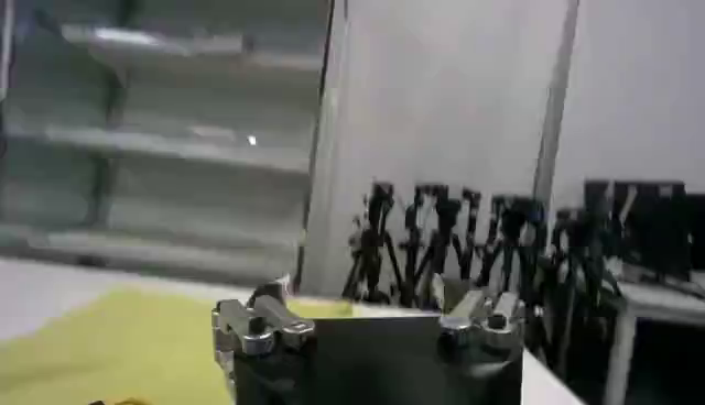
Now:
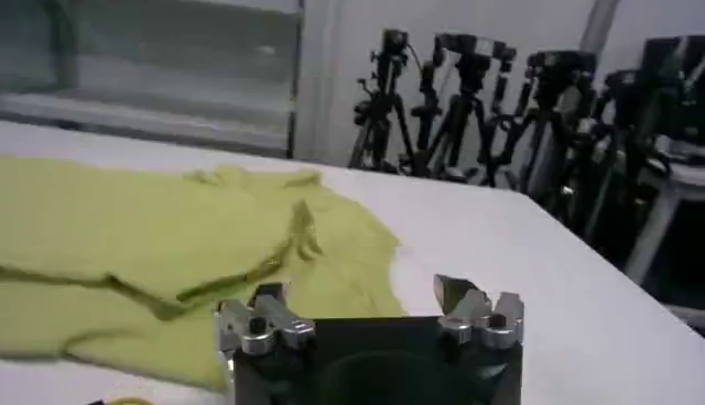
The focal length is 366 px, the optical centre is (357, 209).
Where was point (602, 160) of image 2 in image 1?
[566, 280]
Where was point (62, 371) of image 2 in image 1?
out of view
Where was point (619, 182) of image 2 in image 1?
[583, 302]
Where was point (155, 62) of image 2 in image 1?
[178, 202]
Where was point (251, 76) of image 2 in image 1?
[260, 214]
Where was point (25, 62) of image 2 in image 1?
[70, 205]
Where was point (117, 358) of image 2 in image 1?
out of view
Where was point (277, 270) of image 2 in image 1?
hidden
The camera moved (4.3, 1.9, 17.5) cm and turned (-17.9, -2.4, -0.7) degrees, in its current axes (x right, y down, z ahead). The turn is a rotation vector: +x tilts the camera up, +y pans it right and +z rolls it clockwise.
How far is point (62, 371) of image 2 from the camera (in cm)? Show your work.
Same point in image 1: out of view, so can't triangulate
Depth by eye ≈ 19.1 cm
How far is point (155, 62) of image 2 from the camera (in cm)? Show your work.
Same point in image 1: (178, 202)
Lens distortion: small
Without the rotation = (178, 202) rotated by (17.9, 2.4, 0.7) degrees = (188, 82)
Shift in x = 188 - 155 = 33 px
Pixels from centre = 188 - 357 = -169 px
Depth = (focal length * move right - pixels from centre * move ahead) / shift = (366 * 4.3 - (-169) * 17.5) / 33 = (1573.8 - (-2957.5)) / 33 = 4531.3 / 33 = 137.3 cm
